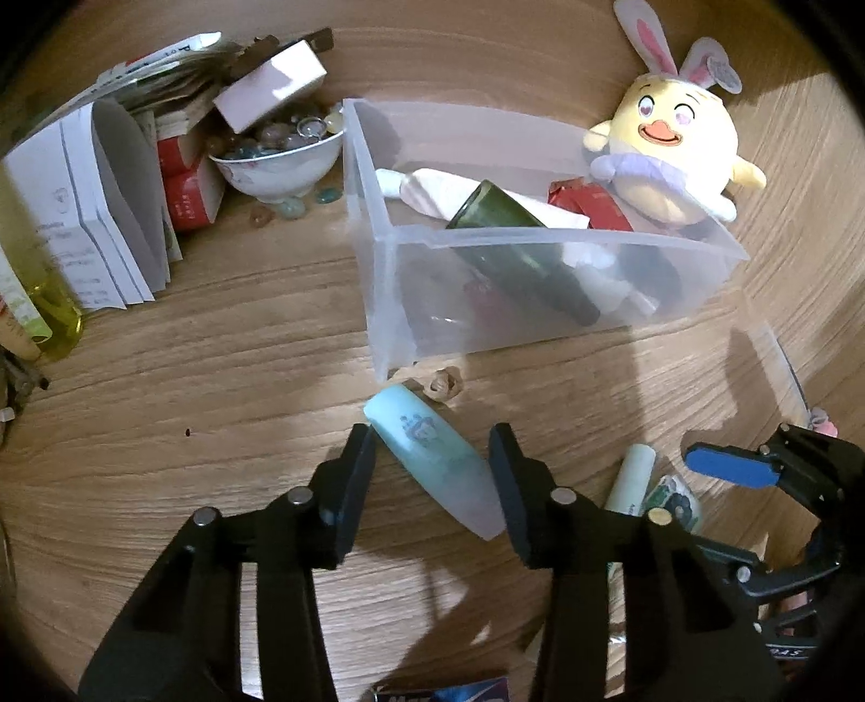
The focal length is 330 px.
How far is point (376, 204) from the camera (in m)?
0.090
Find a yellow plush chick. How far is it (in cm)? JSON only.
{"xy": [668, 117], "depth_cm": 20.0}
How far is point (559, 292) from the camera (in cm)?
13.0
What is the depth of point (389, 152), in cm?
20.3
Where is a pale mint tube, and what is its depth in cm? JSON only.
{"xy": [448, 468], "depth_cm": 11.3}
